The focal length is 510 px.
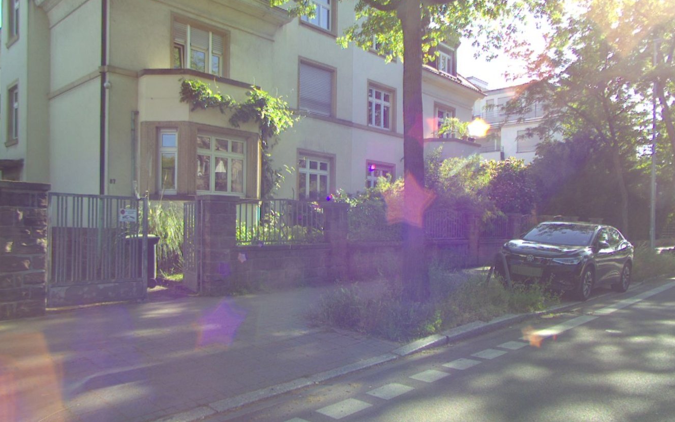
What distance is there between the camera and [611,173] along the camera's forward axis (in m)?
28.1

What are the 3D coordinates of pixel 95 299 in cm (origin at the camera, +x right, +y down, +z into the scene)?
(-376, 132, 749)

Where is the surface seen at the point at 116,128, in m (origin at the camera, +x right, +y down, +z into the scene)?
(-5.77, -2.08, 12.70)

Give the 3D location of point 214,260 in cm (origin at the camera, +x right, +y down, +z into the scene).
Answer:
(-226, 87, 905)

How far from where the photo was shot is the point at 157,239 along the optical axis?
399 inches

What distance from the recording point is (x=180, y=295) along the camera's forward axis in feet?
28.8

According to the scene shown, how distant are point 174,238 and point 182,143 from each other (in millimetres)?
2576

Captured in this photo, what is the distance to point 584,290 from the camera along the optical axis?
1120cm

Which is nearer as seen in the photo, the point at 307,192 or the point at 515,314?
the point at 515,314

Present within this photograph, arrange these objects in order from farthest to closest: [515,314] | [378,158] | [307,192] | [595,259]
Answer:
[378,158] > [307,192] > [595,259] > [515,314]

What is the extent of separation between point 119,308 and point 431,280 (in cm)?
486

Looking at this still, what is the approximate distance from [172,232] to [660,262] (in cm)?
1487

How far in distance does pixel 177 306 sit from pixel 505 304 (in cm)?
559

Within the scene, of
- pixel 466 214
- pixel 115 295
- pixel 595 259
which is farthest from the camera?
pixel 466 214

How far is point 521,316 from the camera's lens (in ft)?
28.6

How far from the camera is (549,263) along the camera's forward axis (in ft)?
36.9

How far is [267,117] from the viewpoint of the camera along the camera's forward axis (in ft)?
48.0

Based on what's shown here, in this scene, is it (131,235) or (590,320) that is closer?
(590,320)

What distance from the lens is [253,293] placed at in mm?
9271

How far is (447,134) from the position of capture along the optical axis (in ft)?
85.4

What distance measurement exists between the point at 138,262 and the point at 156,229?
354 cm

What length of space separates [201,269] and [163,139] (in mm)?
8176
